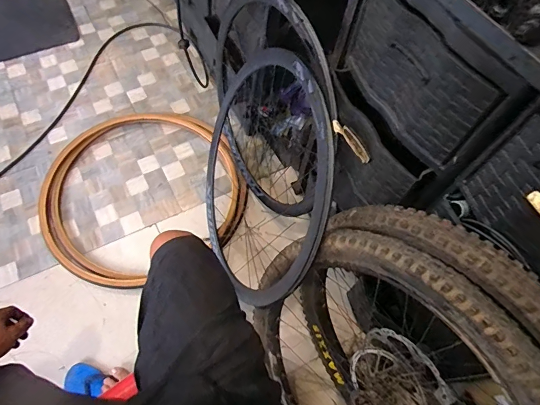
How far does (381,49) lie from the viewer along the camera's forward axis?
0.69 m

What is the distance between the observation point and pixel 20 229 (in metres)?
1.19

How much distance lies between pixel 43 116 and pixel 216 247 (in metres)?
0.84

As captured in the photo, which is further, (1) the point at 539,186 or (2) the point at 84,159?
(2) the point at 84,159

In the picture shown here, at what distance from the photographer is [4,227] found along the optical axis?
1.19 m

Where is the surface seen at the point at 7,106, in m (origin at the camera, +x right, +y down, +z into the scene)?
(-0.986, -0.359, 1.401)

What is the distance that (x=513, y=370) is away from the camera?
53.3 cm

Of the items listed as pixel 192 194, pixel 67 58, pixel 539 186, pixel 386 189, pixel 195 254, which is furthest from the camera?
pixel 67 58

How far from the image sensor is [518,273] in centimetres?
56.4

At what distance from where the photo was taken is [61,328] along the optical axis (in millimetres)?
1073

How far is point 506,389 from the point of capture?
54.9 centimetres

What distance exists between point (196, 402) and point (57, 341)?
2.566 feet

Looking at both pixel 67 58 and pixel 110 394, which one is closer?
pixel 110 394

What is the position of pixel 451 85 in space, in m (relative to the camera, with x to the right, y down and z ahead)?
(0.272, -0.177, 0.594)

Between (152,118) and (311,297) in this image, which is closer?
(311,297)

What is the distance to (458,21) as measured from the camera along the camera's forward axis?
0.54 metres

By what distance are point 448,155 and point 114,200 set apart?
3.397ft

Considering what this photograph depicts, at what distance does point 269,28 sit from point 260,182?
490 mm

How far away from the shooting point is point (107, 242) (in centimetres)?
121.6

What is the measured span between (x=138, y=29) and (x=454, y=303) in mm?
1650

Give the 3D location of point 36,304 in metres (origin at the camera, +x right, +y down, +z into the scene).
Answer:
(-0.687, 0.301, 1.099)

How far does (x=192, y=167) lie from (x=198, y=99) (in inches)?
12.65

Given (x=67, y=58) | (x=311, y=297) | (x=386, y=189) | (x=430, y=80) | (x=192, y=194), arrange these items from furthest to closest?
(x=67, y=58) → (x=192, y=194) → (x=311, y=297) → (x=386, y=189) → (x=430, y=80)
